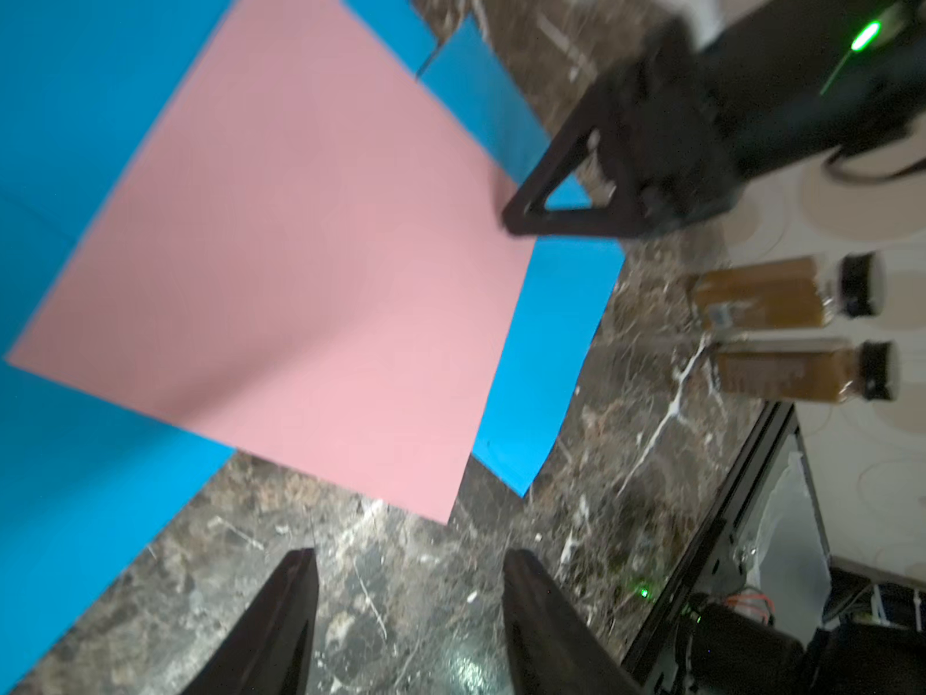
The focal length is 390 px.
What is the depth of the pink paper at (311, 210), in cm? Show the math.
Real size ~ 19.0 cm
Edges: (226, 443), (375, 39)
Size in pixels = sqrt((375 - 226)**2 + (443 - 39)**2) = 431 px
Depth = focal length * real size / size in pixels = 390 * 19.0 / 431 = 17.2 cm
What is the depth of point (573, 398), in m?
0.26
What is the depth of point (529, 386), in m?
0.24
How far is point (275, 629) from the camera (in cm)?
6.9
